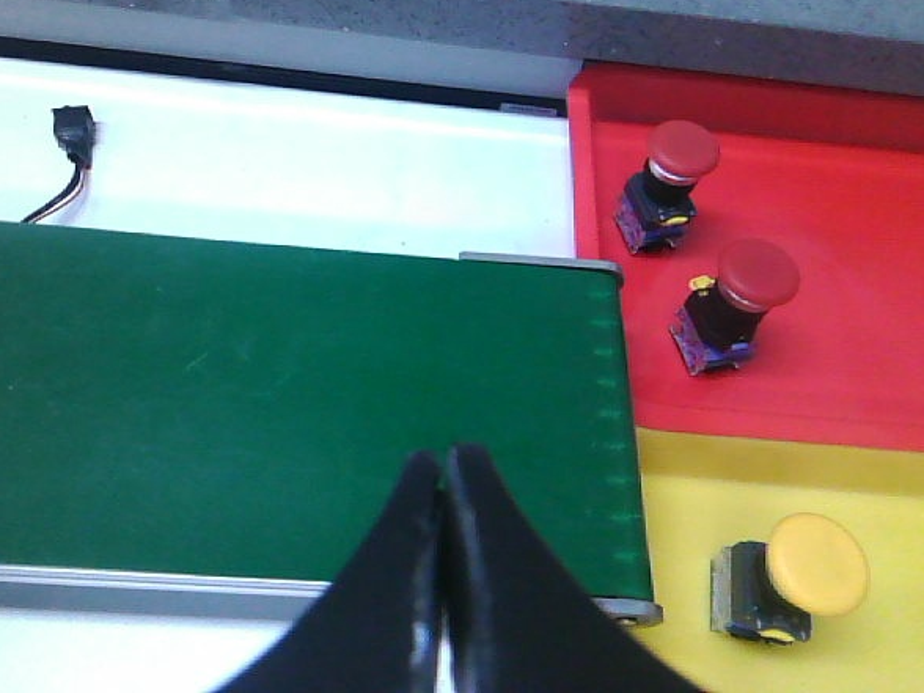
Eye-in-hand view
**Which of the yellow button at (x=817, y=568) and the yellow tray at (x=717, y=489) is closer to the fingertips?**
That would be the yellow button.

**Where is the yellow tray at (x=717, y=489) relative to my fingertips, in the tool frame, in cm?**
It's 13.1 centimetres to the right, 15.2 centimetres down and 22.9 centimetres forward in the gripper's frame.

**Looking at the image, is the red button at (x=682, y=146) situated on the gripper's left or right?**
Going by the photo, right.

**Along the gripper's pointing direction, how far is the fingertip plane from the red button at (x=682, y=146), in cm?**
31.0 centimetres from the fingertips.

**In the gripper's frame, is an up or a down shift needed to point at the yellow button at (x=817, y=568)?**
Go down.

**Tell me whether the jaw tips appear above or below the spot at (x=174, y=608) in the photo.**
The jaw tips appear above the spot at (x=174, y=608) in the photo.

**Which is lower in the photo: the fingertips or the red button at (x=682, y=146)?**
The fingertips are lower in the photo.

